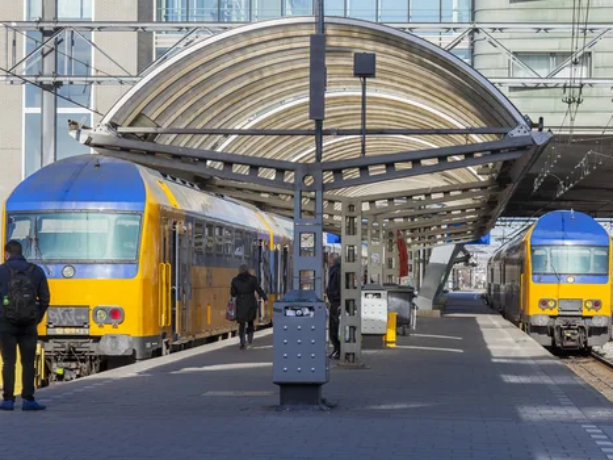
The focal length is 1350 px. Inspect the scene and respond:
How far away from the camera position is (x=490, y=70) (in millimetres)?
39513

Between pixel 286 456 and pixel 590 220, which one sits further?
pixel 590 220

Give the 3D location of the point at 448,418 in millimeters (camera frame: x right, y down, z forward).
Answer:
(1348, 1791, 12823)

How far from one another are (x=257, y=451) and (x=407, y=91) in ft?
51.3

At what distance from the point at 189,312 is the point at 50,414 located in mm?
9527

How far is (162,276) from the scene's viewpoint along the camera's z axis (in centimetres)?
1989

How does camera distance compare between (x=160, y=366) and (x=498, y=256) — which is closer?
(x=160, y=366)

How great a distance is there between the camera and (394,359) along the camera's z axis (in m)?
21.8

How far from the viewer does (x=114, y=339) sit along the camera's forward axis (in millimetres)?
18649

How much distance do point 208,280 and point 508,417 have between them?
1165 centimetres

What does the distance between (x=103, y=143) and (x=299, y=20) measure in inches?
187

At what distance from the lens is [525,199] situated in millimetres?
57389

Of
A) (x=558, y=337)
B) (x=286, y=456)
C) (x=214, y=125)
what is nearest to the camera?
(x=286, y=456)

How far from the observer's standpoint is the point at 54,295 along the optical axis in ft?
61.7

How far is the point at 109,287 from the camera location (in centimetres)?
1875

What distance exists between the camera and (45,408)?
13.4 meters

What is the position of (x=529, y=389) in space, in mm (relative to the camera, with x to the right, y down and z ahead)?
(2698, 1928, 16307)

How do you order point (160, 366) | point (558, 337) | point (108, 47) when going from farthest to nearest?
point (108, 47) → point (558, 337) → point (160, 366)

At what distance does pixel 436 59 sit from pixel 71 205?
19.4 ft

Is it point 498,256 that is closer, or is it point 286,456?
point 286,456

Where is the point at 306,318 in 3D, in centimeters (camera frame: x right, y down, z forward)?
(0, 87, 1323)

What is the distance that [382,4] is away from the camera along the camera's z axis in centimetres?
4378

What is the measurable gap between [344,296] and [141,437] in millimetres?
8341
